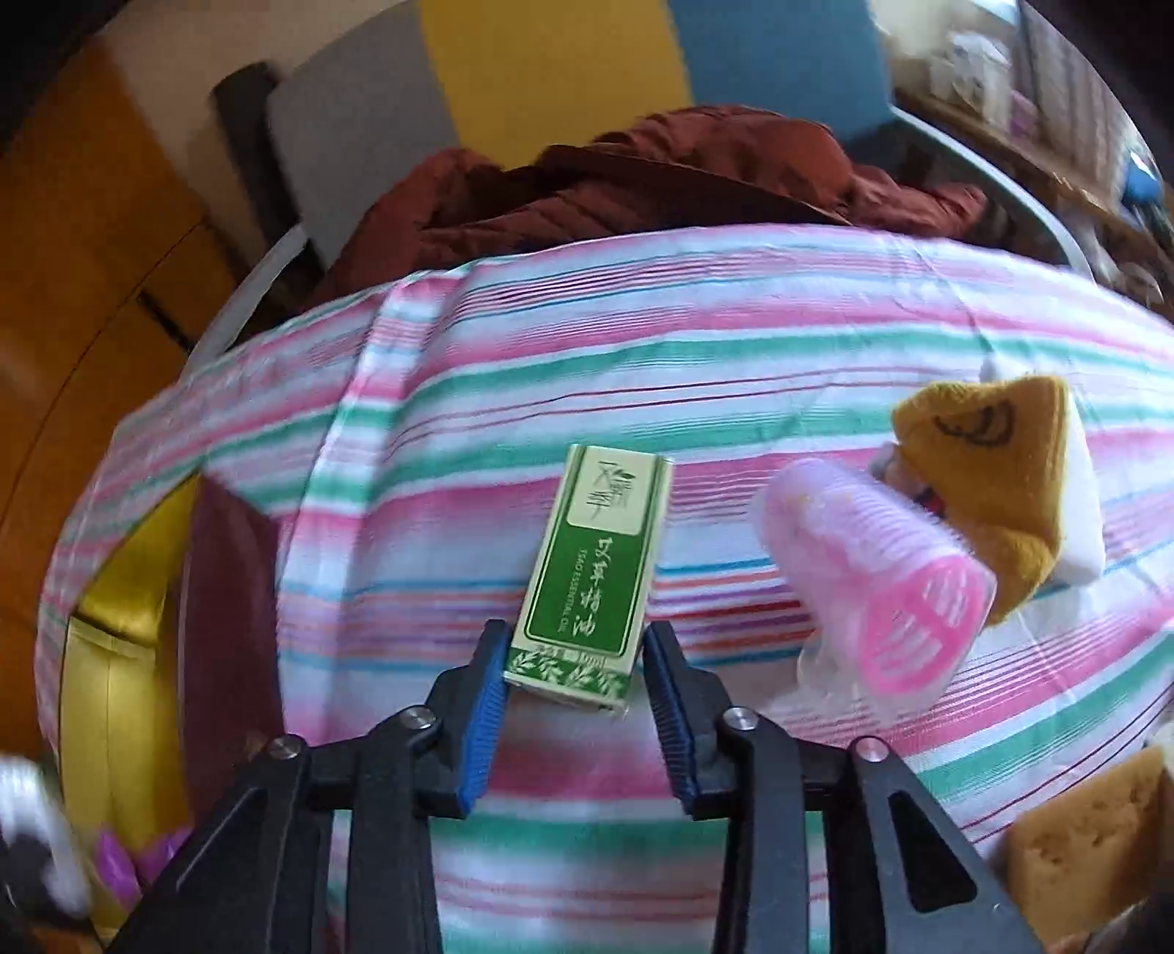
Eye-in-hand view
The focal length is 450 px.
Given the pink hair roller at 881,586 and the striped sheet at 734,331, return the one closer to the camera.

pink hair roller

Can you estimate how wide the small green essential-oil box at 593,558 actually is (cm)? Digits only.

2.9

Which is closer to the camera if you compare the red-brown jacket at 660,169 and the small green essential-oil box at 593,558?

small green essential-oil box

